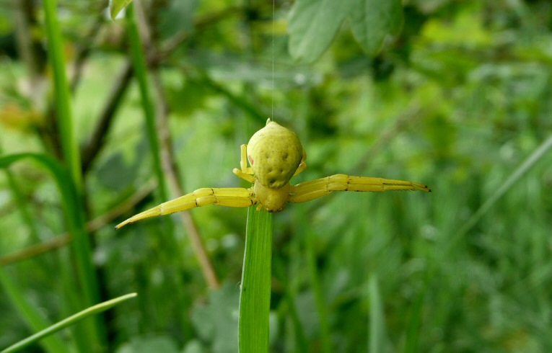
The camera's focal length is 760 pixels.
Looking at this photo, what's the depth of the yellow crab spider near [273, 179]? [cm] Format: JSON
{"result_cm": 7.5}
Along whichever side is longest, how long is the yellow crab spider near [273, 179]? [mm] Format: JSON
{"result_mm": 31}
